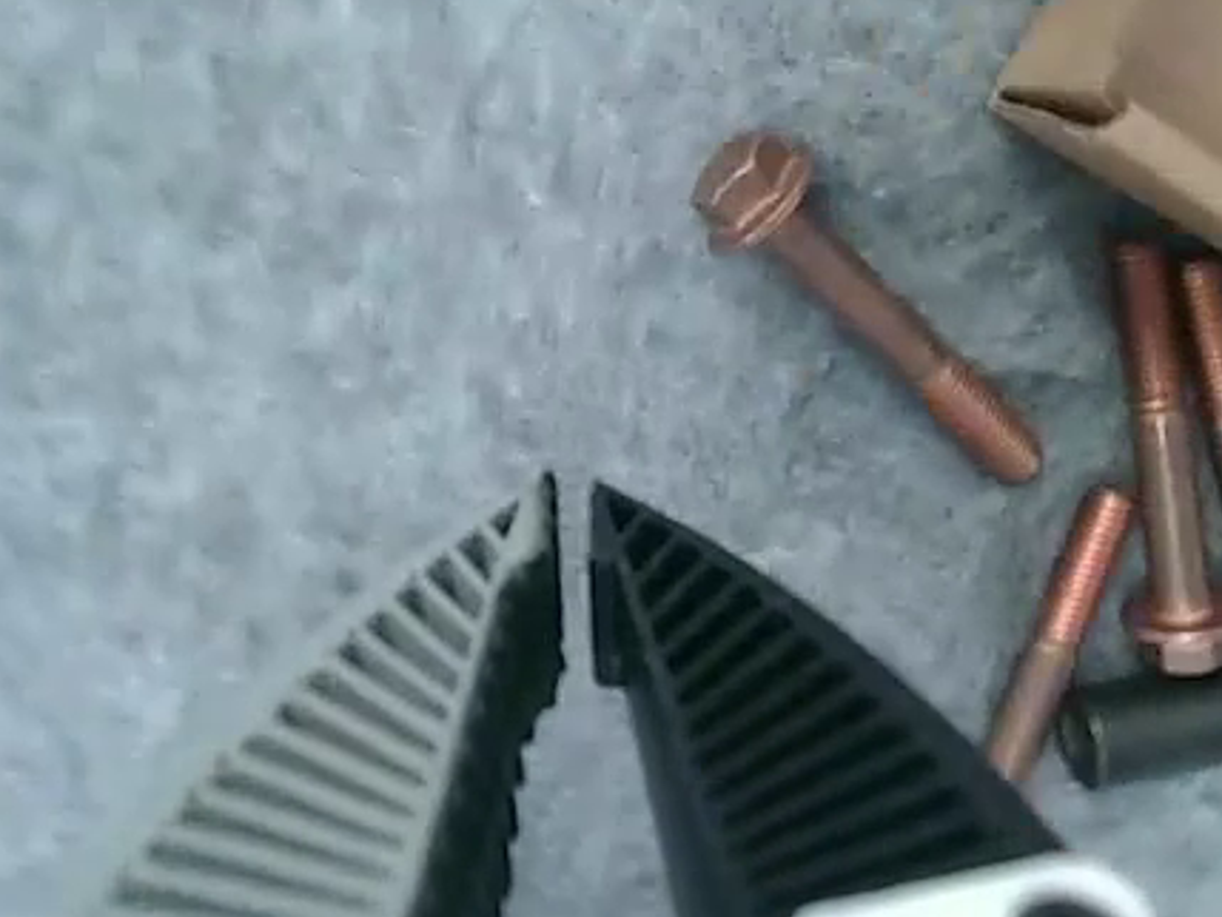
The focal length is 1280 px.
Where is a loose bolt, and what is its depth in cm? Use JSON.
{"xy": [867, 303], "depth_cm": 19.0}
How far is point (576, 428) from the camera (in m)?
0.197
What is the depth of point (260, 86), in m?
0.182
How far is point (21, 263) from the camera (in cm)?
18.6
